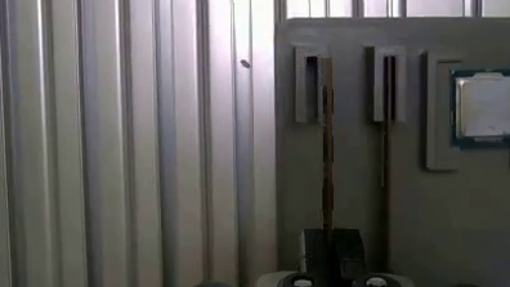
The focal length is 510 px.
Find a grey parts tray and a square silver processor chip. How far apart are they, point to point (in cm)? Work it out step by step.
Grey parts tray: at (497, 219), depth ≈ 26.0 cm
Square silver processor chip: at (488, 117), depth ≈ 24.6 cm
Difference in the image plane ≈ 5.4 cm
Depth difference = 26.0 - 24.6 = 1.4 cm
Straight-line distance = sqrt(difference in the image plane^2 + depth difference^2) = sqrt(5.4^2 + 1.4^2) = 5.6 cm
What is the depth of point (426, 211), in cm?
25.9
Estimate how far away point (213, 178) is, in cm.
26.3
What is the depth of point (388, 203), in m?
0.26
